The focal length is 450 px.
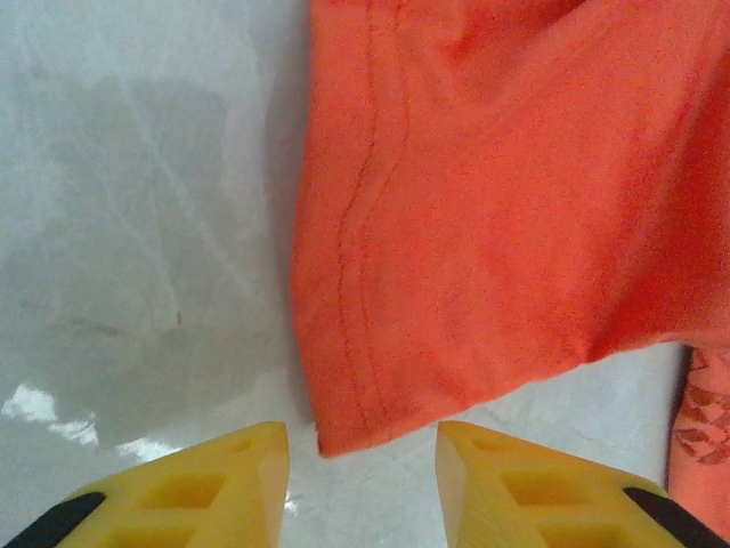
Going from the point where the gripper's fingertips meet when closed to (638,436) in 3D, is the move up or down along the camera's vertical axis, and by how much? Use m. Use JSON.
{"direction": "down", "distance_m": 0.030}

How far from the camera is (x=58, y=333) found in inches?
3.37

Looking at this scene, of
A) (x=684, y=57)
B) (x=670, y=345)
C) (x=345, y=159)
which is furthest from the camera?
(x=670, y=345)

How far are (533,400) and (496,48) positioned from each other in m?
0.107

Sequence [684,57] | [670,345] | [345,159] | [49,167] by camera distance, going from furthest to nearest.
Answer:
[670,345], [684,57], [345,159], [49,167]

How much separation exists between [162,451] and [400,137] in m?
0.089

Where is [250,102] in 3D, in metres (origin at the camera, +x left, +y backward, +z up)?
(0.022, -0.089, 0.035)

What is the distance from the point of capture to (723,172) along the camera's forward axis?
137 mm

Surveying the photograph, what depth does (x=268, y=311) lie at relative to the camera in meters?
0.102

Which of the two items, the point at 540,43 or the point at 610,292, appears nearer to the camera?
the point at 540,43

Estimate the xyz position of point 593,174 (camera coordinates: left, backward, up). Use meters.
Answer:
(-0.070, -0.132, 0.030)

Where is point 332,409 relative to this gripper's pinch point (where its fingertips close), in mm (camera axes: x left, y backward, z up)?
(7, -18, 2)

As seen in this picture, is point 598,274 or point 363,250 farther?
point 598,274

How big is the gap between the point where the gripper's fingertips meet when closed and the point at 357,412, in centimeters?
2.1

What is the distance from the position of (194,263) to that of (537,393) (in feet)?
0.381

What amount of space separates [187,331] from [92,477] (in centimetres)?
3.7

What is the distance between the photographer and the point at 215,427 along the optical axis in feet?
0.340

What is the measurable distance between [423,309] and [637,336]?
0.080m

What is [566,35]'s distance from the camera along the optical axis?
11.5cm

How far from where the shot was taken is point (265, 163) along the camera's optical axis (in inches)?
3.67

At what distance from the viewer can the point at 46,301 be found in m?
0.083

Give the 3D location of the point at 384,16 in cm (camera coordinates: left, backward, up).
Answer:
(-0.6, -9.5, 5.5)

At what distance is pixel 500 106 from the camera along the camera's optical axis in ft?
0.366

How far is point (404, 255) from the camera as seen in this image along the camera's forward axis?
0.111m

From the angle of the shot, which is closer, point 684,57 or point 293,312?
point 293,312

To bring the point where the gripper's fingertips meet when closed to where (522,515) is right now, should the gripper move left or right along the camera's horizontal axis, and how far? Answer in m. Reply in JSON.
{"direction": "right", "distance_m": 0.021}

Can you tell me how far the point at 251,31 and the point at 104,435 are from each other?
0.288 feet
